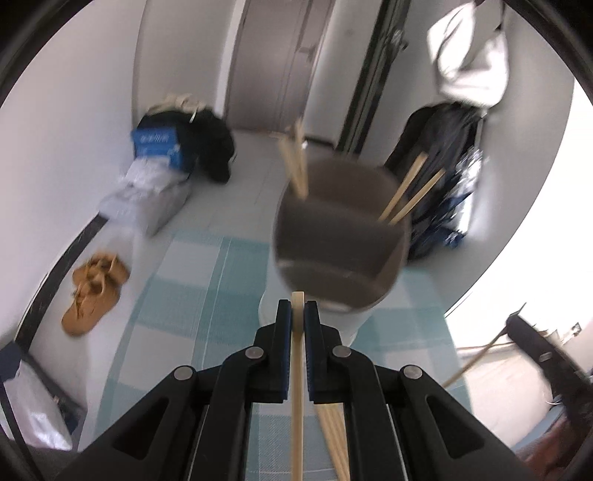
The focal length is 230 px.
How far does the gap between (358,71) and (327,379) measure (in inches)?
96.14

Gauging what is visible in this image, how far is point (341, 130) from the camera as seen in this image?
6.565 feet

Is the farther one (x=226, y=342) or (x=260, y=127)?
(x=260, y=127)

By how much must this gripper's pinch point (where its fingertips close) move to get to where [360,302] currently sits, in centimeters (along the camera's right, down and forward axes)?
(5.1, 0.5, 4.2)

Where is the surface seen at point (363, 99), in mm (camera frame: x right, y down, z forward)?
(579, -1317, 1588)

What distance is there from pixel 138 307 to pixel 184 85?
1706 mm

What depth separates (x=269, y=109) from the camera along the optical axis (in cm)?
201.1

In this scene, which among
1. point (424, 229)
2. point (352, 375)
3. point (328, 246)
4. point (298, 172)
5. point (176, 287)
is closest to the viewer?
point (352, 375)

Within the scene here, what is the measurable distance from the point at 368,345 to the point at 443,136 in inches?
16.71

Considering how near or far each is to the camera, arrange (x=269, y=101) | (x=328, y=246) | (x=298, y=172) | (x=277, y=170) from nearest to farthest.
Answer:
(x=298, y=172) → (x=328, y=246) → (x=277, y=170) → (x=269, y=101)

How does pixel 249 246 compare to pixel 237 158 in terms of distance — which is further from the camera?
pixel 237 158

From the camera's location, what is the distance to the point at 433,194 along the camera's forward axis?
423 millimetres

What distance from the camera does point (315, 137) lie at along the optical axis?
2.20m

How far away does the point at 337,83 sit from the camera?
69.08 inches

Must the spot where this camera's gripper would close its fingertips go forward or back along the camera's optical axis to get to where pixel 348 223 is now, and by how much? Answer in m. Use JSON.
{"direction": "forward", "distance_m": 0.067}

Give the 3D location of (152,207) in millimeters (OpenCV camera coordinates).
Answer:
(-606, -189, 816)

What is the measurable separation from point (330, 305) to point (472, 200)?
452 millimetres

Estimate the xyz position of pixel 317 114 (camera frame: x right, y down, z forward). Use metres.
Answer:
(0.224, -1.405, 2.017)

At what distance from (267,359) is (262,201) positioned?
1.20 m

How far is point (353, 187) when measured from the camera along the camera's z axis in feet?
0.68

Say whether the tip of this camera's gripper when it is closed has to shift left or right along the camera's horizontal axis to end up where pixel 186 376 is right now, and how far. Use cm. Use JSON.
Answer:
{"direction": "left", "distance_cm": 3.6}

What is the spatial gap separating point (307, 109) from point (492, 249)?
2223 millimetres

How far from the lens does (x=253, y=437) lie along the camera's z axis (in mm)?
159

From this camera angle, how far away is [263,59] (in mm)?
1618

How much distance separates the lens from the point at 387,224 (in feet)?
0.64

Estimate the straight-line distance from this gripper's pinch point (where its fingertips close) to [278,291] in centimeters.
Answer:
5.7

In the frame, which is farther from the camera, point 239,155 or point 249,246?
point 239,155
